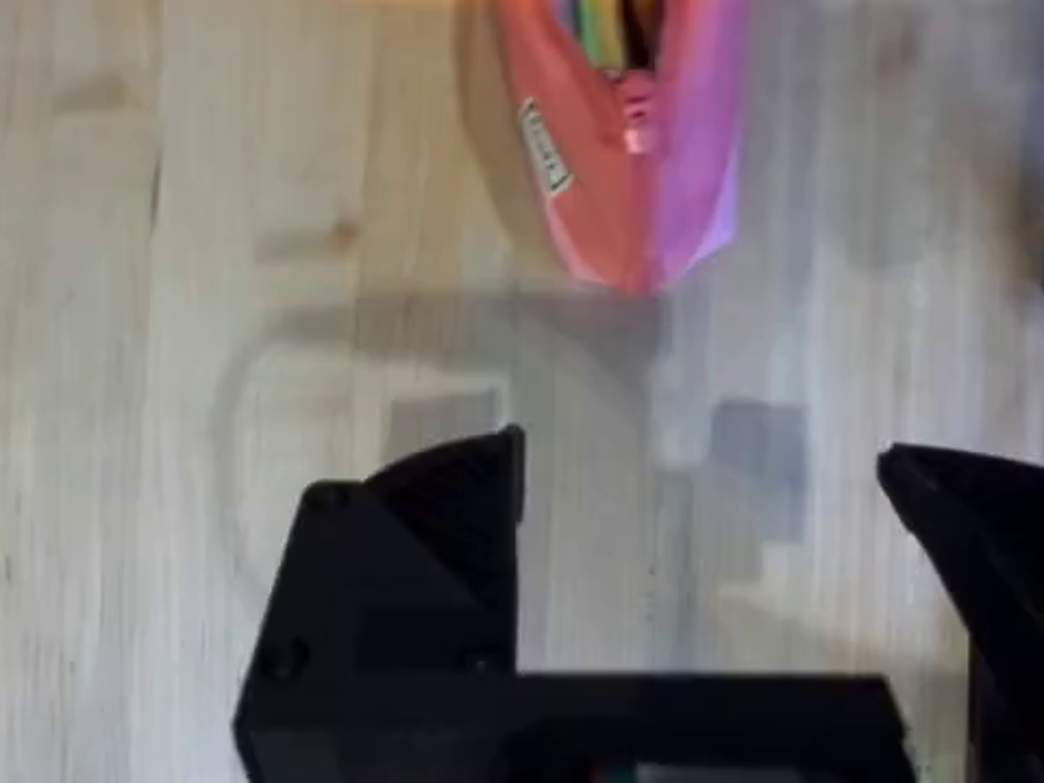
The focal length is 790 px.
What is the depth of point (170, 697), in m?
0.35
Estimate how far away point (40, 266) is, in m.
0.35
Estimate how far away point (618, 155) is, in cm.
27.2
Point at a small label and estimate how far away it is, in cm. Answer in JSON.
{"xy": [549, 164], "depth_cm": 32.1}
